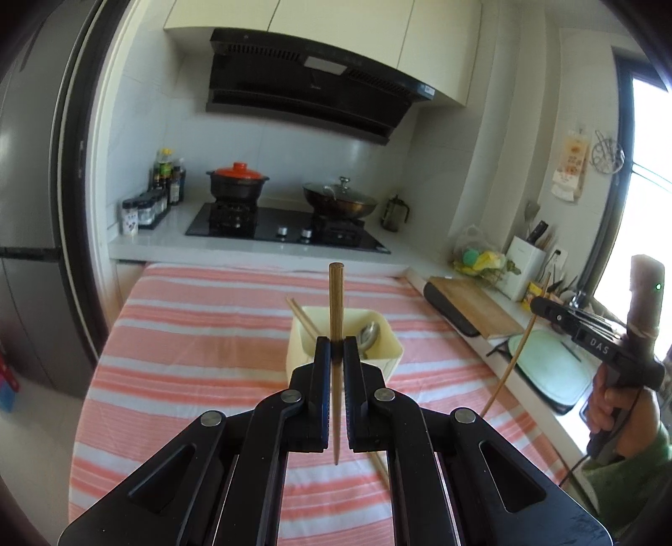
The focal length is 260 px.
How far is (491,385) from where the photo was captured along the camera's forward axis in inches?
20.06

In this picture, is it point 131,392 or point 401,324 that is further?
point 401,324

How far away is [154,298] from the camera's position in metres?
0.50

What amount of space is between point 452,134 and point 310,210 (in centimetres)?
80.9

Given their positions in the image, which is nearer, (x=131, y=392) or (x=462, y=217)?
(x=131, y=392)

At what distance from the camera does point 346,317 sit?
1.517ft

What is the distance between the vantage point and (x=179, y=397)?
32.7 cm

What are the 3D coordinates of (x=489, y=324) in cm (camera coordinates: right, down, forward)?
(44.1, 13.0, 63.1)

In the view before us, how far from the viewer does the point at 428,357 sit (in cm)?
57.1

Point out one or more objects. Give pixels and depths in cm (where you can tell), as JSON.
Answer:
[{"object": "wooden chopstick", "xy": [336, 303]}, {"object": "cream utensil box", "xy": [387, 353]}, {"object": "metal spoon", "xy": [370, 334], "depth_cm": 46.6}]

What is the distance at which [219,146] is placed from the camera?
1012 millimetres

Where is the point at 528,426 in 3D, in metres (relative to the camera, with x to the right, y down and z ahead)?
(0.441, 0.337, 0.392)

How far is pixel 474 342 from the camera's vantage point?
0.62m

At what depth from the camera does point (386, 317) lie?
0.69 m

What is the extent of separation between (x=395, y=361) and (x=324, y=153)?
1.11 metres

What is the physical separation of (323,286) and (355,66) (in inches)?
31.65

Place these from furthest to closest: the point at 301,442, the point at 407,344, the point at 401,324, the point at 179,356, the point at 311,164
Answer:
the point at 311,164, the point at 401,324, the point at 407,344, the point at 179,356, the point at 301,442

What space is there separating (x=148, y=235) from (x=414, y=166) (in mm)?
1259
